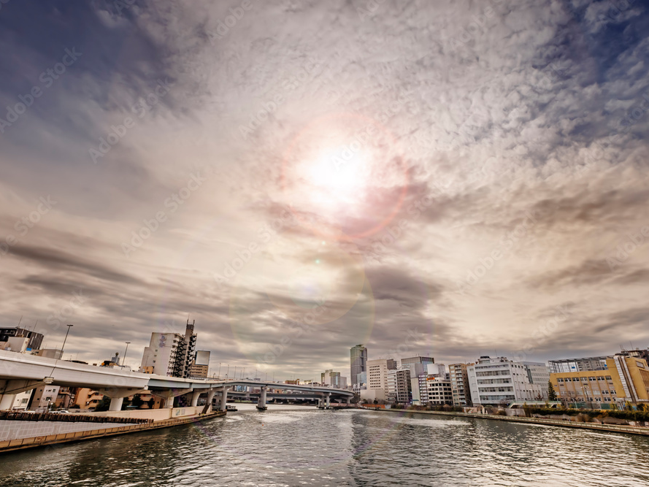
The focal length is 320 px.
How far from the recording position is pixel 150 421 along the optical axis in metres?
62.3

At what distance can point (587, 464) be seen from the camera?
35505mm

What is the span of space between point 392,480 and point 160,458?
25727 millimetres

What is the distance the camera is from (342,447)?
47.6 metres

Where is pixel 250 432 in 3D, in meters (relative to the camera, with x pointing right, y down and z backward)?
(-14.81, 37.76, -63.19)

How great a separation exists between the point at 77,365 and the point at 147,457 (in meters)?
22.4

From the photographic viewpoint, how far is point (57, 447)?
38528 millimetres

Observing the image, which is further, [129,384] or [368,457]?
[129,384]

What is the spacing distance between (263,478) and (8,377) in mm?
34989

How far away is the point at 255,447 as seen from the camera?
4575 cm

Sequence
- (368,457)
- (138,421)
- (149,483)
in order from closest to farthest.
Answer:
1. (149,483)
2. (368,457)
3. (138,421)

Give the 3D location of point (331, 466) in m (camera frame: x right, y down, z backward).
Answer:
(0.71, 24.75, -35.20)

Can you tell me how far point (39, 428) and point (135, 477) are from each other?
20979mm

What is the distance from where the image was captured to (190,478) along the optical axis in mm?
28608

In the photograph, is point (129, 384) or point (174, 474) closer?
point (174, 474)

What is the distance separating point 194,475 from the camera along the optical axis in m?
29.6

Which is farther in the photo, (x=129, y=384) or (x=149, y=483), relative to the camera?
(x=129, y=384)

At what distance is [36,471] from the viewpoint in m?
28.3

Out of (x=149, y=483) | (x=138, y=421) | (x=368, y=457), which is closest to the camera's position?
(x=149, y=483)

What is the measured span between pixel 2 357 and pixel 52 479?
1829 cm

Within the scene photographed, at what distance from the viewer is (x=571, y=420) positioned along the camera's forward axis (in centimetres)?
7870

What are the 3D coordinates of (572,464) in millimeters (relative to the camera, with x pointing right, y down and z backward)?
(27875, 24809, -35624)

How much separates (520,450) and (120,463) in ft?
166
